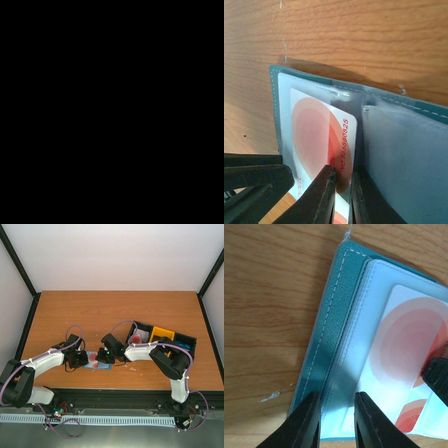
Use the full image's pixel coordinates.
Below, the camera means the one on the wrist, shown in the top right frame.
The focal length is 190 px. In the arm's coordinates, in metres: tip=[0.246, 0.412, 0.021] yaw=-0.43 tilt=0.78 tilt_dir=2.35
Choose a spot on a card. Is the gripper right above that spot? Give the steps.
Card: at (316, 135)
Going straight down, the gripper lands at: (346, 172)
Gap right in the picture ≈ -0.017 m
Gap up in the picture ≈ 0.018 m
Picture right, in the arm's axes = (cos(yaw), sin(yaw)) = (cos(-0.43), sin(-0.43)) = (0.909, -0.417)
Picture up, in the arm's axes = (-sin(yaw), cos(yaw)) = (0.417, 0.909)
Move = gap right * picture right + gap up * picture up = -0.017 * (0.909, -0.417) + 0.018 * (0.417, 0.909) = (-0.008, 0.023) m
Target = tip + move = (0.246, 0.412) + (-0.008, 0.023) = (0.238, 0.435) m
Distance to move = sqrt((-0.008)^2 + 0.023^2) = 0.024 m
Lined up (within 0.02 m)? 0.024 >= 0.02, so no
